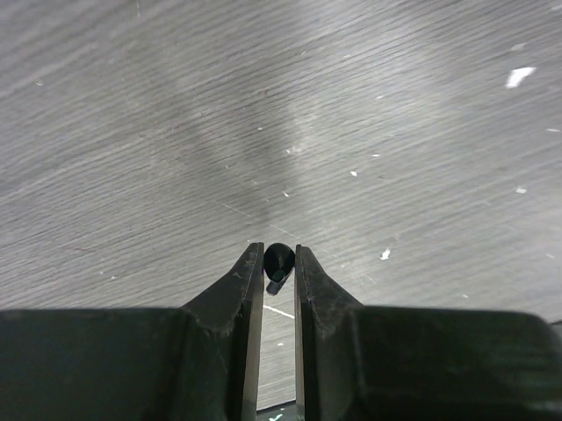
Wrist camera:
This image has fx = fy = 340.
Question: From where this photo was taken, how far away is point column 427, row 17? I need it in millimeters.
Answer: 134 millimeters

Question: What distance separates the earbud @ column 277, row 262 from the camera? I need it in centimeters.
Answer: 14.5 centimeters

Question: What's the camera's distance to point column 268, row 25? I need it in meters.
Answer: 0.130 meters

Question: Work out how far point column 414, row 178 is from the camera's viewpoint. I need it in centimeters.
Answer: 17.1 centimeters

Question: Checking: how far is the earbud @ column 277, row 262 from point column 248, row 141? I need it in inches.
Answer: 2.2 inches

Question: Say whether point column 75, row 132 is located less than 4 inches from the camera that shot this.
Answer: No

